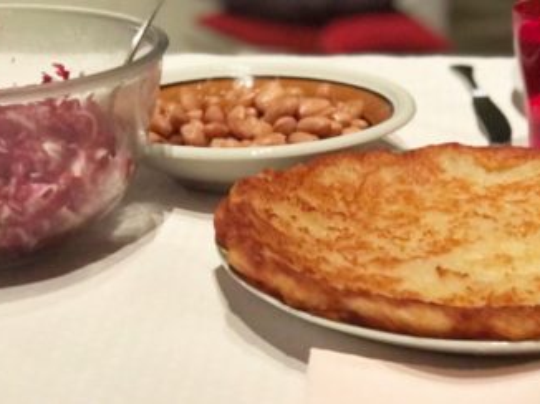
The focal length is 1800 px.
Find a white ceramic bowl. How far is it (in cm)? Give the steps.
Location: (267, 158)
Opposite edges: (141, 144), (409, 95)
Size in pixels = sqrt((409 - 141)^2 + (144 - 95)^2) = 272 px
Actual size: about 17.3 cm
Distance = focal length * actual size / size in pixels = 1800 * 17.3 / 272 = 114.5 cm
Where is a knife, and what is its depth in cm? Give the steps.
Location: (486, 110)
Opposite edges: (459, 65), (506, 143)
Size in pixels = sqrt((506 - 459)^2 + (143 - 65)^2) = 91 px
Actual size: about 6.5 cm
Distance = focal length * actual size / size in pixels = 1800 * 6.5 / 91 = 128.6 cm
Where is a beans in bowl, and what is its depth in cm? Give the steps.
Location: (260, 113)
Opposite edges: (151, 118), (390, 108)
Size in pixels = sqrt((390 - 151)^2 + (118 - 108)^2) = 239 px
Actual size: about 16.0 cm
Distance = focal length * actual size / size in pixels = 1800 * 16.0 / 239 = 120.5 cm
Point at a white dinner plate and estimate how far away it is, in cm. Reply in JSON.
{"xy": [492, 346], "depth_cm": 91.2}
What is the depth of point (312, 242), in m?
1.01
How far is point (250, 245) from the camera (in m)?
0.98
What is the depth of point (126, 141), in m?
1.08
